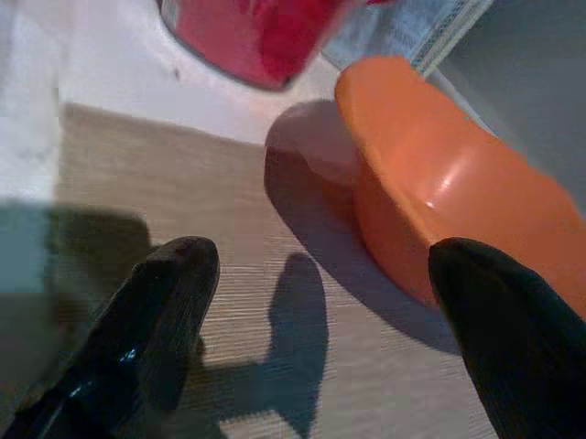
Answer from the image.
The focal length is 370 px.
depth of the spot at pixel (138,305)
Tell me briefly.
65 millimetres.
What's the z-distance of the spot at pixel (498,270) from the camera? Tell me briefly.
I'd estimate 75 millimetres.
is the spot at pixel (26,242) closer than 47 millimetres to the camera
Write 1 for yes and 0 for no.
0
Estimate the camera's range to the spot at pixel (21,62). Tell me briefly.
About 153 millimetres.
Tell me the distance from the viewpoint to the spot at pixel (37,98). Tell me briefly.
Looks like 145 millimetres.
From this vantage point, how far off is the spot at pixel (566,212)? Tell me briefly.
238 millimetres from the camera.
How far off is the spot at pixel (103,120) from whoever took this picture? Tell me briefly.
Depth: 155 millimetres.
